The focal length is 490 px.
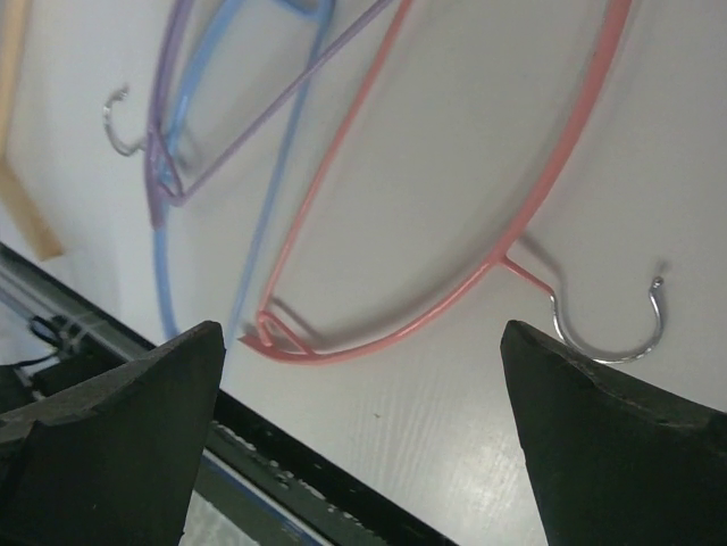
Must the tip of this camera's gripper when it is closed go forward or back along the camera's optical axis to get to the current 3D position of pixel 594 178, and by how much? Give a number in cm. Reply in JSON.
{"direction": "forward", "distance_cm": 7.3}

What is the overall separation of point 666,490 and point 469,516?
29.3 cm

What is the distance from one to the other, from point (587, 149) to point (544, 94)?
0.03 meters

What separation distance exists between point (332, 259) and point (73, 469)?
0.846 feet

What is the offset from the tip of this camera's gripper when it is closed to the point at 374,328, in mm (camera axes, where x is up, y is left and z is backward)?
(-19, -7, -175)

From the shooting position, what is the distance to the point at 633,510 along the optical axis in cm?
7.7

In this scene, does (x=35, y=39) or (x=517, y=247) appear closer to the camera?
(x=517, y=247)

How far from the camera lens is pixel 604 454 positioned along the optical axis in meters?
0.09

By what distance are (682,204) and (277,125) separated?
0.23 metres

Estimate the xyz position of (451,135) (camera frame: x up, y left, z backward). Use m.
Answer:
(0.071, -0.046, -0.255)

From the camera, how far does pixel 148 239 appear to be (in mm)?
441

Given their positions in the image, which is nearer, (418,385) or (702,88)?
(702,88)

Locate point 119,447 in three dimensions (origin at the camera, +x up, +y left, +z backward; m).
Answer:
(-0.031, 0.043, -0.086)

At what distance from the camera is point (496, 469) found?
30.2 centimetres

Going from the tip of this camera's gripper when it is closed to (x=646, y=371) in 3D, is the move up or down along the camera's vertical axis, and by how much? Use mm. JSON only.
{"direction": "down", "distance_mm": 31}

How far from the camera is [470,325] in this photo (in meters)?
0.28

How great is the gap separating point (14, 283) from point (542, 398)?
0.74 metres

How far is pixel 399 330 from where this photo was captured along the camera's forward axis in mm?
312

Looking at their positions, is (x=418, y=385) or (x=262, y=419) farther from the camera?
(x=262, y=419)

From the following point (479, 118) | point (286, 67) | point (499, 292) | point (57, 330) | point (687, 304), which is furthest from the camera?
point (57, 330)

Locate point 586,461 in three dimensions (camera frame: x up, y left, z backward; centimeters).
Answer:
(-3.6, -4.2, -9.2)

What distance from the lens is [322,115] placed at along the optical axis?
29.6cm

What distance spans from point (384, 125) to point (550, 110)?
0.296 ft

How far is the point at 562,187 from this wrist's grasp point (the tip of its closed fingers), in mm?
138

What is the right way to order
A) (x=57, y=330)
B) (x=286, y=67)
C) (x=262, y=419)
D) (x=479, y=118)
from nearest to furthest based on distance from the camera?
(x=479, y=118), (x=286, y=67), (x=262, y=419), (x=57, y=330)

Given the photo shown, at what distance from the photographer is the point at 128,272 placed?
1.566ft

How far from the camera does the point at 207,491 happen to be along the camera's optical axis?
515 mm
